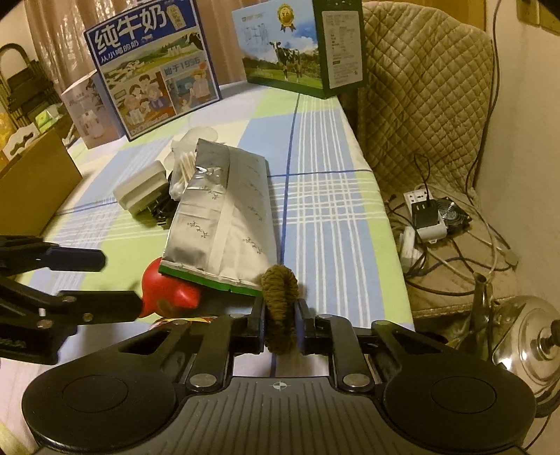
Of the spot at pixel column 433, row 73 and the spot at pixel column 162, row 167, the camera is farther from the spot at pixel column 433, row 73.
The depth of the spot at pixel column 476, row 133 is 53.2 cm.
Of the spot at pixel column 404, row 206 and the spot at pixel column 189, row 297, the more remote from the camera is the spot at pixel column 404, row 206.
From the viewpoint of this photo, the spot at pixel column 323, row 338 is 8.8 cm away.
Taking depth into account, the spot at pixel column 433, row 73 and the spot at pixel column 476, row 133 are 21.4 cm apart.
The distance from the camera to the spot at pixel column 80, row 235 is 28.9 cm.
